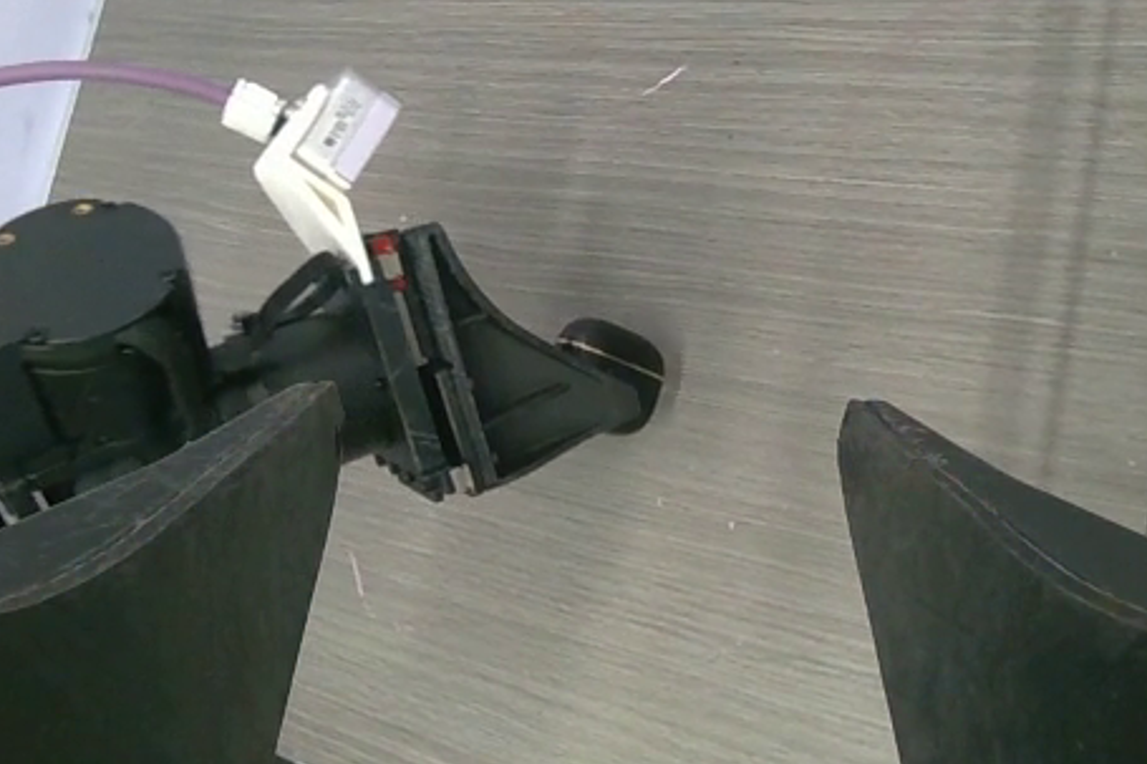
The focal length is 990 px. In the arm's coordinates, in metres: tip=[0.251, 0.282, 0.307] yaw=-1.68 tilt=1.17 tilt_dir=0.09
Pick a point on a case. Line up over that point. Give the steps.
Case: at (618, 364)
Spot straight below the gripper: (900, 512)
Gap right in the picture ≈ -0.105 m
Gap up in the picture ≈ 0.062 m
Picture right, in the arm's axes = (cos(yaw), sin(yaw)) = (cos(-1.68), sin(-1.68)) = (-0.109, -0.994)
Picture up, in the arm's axes = (-sin(yaw), cos(yaw)) = (0.994, -0.109)
Move = gap right * picture right + gap up * picture up = -0.105 * (-0.109, -0.994) + 0.062 * (0.994, -0.109) = (0.073, 0.098) m
Target = tip + move = (0.251, 0.282) + (0.073, 0.098) = (0.324, 0.380) m
Length of the move = sqrt(0.073^2 + 0.098^2) = 0.122 m
Lined up already (within 0.02 m)? 0.122 >= 0.02, so no
